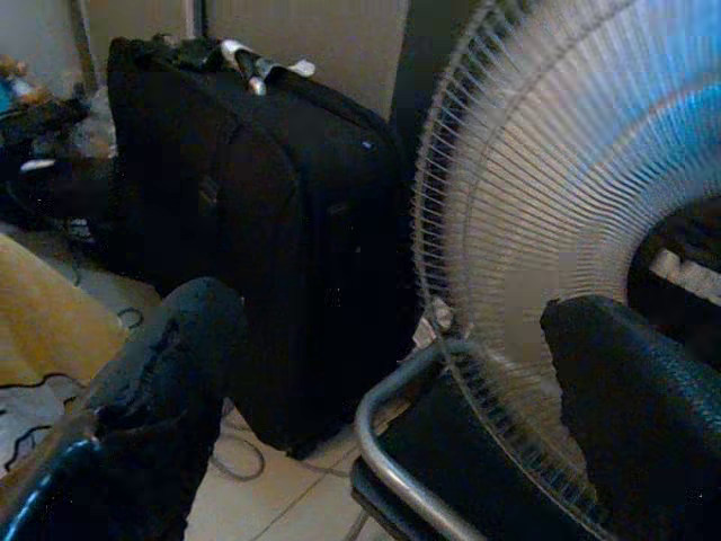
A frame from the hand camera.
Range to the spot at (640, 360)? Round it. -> Roughly 3in.
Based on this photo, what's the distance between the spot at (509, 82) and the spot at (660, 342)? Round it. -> Roughly 9in.
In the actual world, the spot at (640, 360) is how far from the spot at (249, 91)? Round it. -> Roughly 27in.
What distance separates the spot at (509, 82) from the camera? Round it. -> Roughly 11in.
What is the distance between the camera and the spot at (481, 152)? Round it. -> Roughly 12in.
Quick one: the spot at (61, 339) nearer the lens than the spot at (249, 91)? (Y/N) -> Y.
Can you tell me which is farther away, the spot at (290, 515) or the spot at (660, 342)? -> The spot at (290, 515).
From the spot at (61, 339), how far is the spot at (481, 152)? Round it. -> Roughly 22in.
